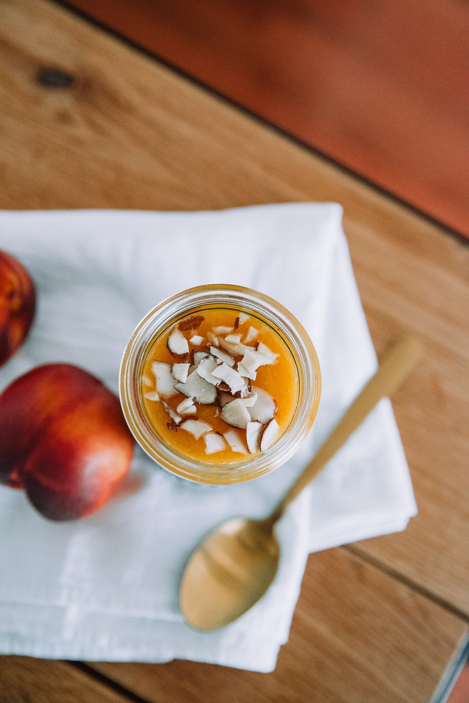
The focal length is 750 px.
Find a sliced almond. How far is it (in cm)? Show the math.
Pixel: (198, 389)
Edges: (176, 383), (215, 398)
Apparent size = √((215 - 176)² + (398 - 383)²) = 42 px
True size ≈ 1.8 cm
Distance = focal length · true size / apparent size = 750 · 1.8 / 42 = 32.1 cm
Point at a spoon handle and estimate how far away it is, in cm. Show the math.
Pixel: (358, 412)
Edges: (268, 523), (416, 339)
Apparent size = √((416 - 268)² + (523 - 339)²) = 236 px
True size ≈ 11.2 cm
Distance = focal length · true size / apparent size = 750 · 11.2 / 236 = 35.6 cm
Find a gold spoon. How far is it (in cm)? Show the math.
Pixel: (254, 539)
Edges: (189, 624), (415, 339)
Apparent size = √((415 - 189)² + (624 - 339)²) = 364 px
True size ≈ 17.4 cm
Distance = focal length · true size / apparent size = 750 · 17.4 / 364 = 35.9 cm
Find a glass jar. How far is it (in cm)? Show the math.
Pixel: (236, 305)
Edges: (121, 363), (318, 399)
Apparent size = √((318 - 121)² + (399 - 363)²) = 200 px
True size ≈ 9.0 cm
Distance = focal length · true size / apparent size = 750 · 9.0 / 200 = 33.8 cm
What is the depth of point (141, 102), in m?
0.389
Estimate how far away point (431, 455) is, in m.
0.381
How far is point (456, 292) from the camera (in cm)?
39.0
